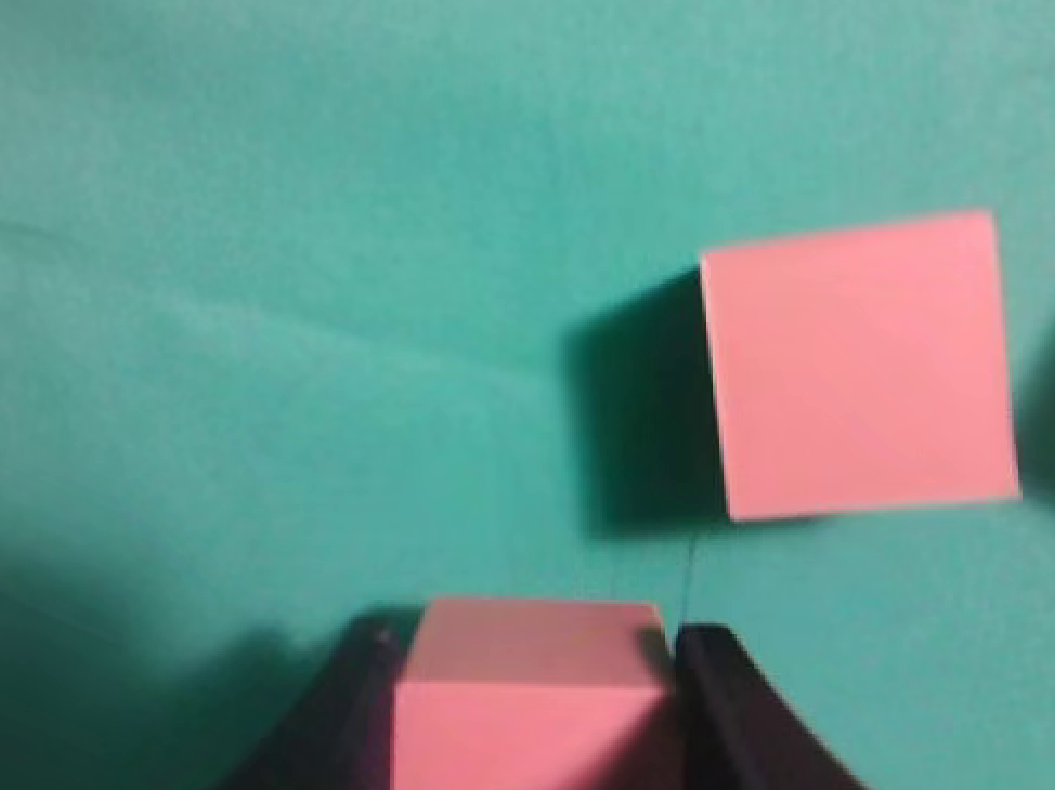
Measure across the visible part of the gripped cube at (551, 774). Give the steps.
Real size ~ 2.8 cm
Edge pixels: (395, 770), (679, 779)
Size in the image = sqrt((679 - 395)**2 + (779 - 770)**2) = 284 px
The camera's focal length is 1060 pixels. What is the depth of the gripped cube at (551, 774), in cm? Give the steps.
Distance from the camera = focal length * real size / size in the image = 1060 * 2.8 / 284 = 10.5 cm
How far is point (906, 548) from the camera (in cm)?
14.7
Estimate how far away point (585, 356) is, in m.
0.153
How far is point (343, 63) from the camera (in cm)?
15.6
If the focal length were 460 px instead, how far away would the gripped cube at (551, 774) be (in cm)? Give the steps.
Distance from the camera = focal length * real size / size in the image = 460 * 2.8 / 284 = 4.5 cm
